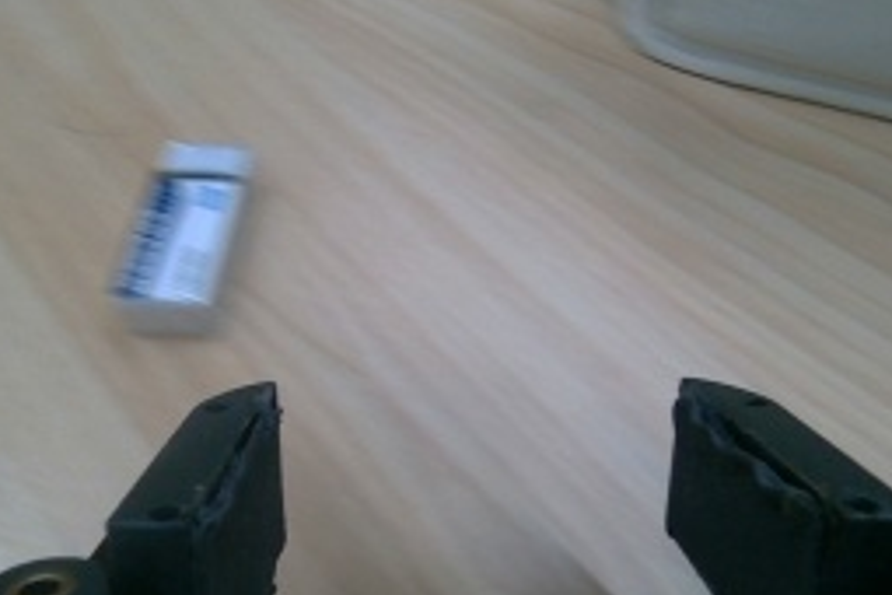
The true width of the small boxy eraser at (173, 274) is 0.8 inches.
